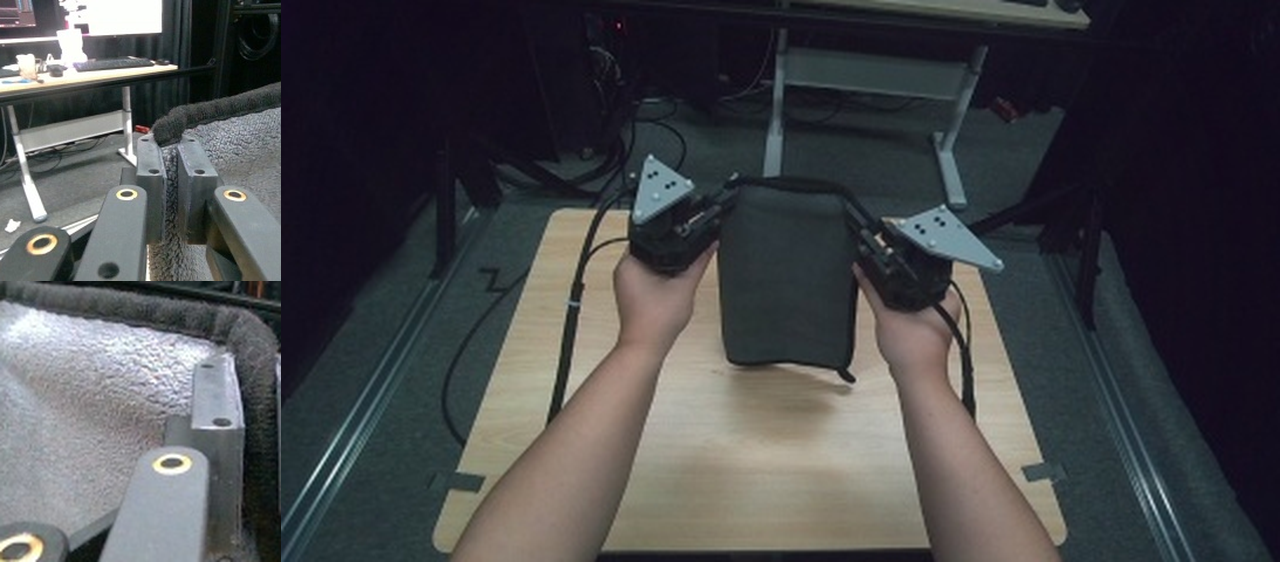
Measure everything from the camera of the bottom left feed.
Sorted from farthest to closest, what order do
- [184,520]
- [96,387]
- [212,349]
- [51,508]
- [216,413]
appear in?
1. [51,508]
2. [96,387]
3. [212,349]
4. [216,413]
5. [184,520]

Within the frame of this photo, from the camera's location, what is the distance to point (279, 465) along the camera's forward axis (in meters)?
0.09

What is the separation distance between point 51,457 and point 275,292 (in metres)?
1.92

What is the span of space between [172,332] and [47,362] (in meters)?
0.06

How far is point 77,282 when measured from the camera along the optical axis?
1.43 m

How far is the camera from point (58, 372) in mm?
147

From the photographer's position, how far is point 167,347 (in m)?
0.11

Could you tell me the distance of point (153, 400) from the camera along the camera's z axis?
4.27 inches

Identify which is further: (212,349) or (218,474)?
(212,349)

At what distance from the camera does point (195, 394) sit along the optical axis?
0.08 metres

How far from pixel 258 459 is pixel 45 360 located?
0.09 meters

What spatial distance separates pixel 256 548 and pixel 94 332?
7.7 cm

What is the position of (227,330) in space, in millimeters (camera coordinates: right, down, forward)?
(19, -20, 100)

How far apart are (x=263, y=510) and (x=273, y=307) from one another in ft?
3.43

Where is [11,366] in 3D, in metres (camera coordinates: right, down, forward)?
(-0.045, -0.020, 0.172)

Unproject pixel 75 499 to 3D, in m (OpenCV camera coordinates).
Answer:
(-0.018, 0.022, 0.141)

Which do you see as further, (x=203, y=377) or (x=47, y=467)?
(x=47, y=467)

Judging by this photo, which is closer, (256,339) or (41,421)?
(256,339)

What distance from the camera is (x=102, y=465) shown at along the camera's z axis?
0.422 feet

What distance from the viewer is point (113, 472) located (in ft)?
0.41

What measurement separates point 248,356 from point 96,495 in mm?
62

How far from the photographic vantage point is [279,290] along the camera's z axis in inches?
69.72

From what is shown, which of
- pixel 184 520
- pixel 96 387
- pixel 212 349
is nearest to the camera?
pixel 184 520
